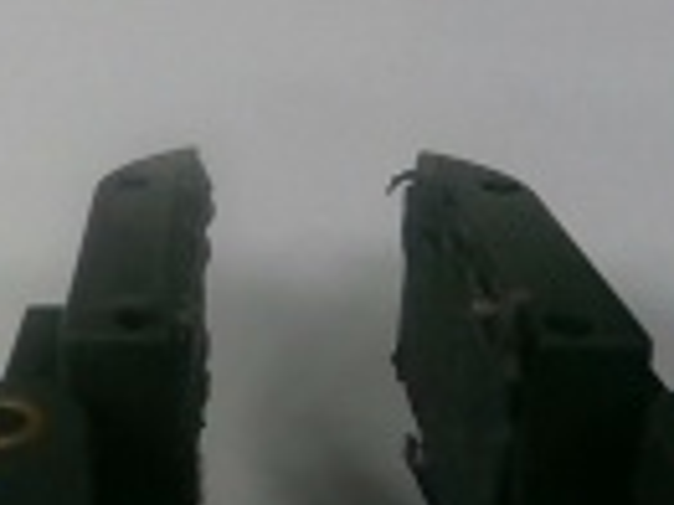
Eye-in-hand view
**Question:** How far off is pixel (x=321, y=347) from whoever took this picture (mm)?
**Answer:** 134 mm

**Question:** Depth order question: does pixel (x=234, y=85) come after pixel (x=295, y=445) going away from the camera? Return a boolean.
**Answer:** true

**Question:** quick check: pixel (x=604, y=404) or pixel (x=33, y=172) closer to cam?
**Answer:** pixel (x=604, y=404)

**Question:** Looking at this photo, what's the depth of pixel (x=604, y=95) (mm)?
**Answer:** 155 mm

